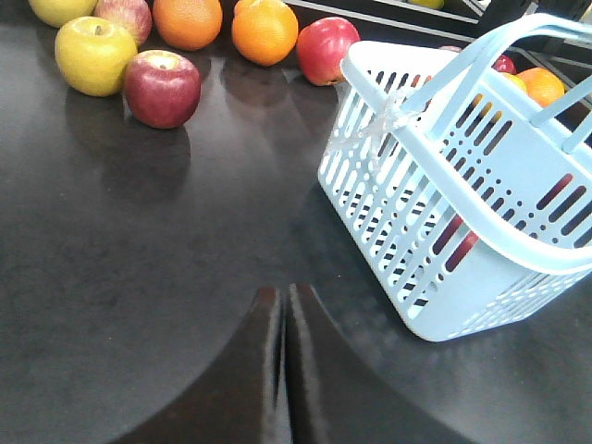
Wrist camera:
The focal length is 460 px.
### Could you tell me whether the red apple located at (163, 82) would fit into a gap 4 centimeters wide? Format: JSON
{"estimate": false}

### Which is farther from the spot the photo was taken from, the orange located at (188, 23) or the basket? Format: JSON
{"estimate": "orange"}

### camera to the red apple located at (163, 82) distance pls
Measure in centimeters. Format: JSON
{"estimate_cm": 46.4}

